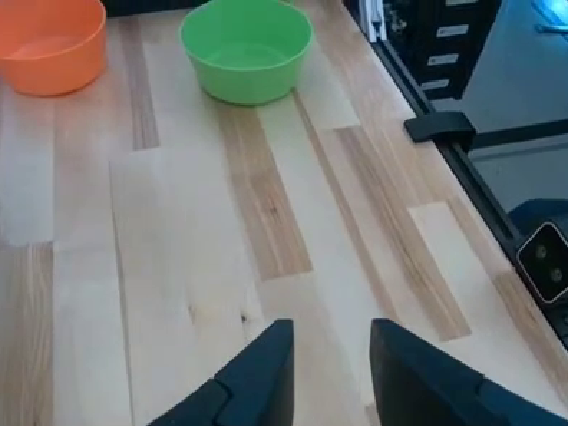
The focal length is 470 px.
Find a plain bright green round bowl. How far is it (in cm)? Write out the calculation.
Position in the image: (247, 36)
Edges: (187, 52), (304, 52)
Size in the image = 304 - 187 = 117 px
True size ≈ 11.0 cm
Depth = focal length · true size / size in the image = 470 · 11.0 / 117 = 44.2 cm
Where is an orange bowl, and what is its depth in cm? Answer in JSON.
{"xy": [36, 38], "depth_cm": 46.1}
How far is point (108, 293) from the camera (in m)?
0.32
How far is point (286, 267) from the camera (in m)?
0.33
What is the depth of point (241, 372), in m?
0.08
